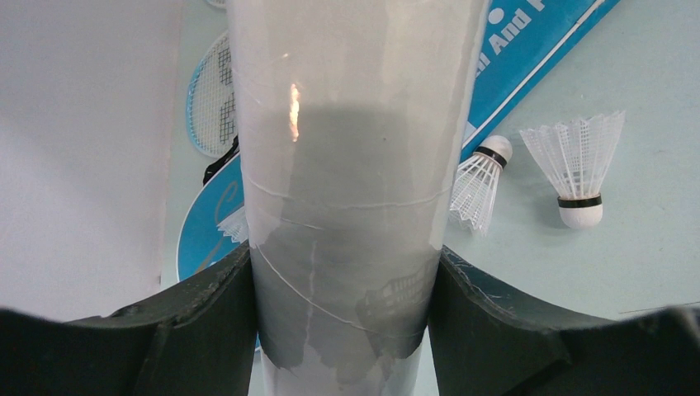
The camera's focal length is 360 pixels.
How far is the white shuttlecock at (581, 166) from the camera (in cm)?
27.4
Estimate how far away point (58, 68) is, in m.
0.512
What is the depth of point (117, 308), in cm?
57.1
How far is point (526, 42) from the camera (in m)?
0.265
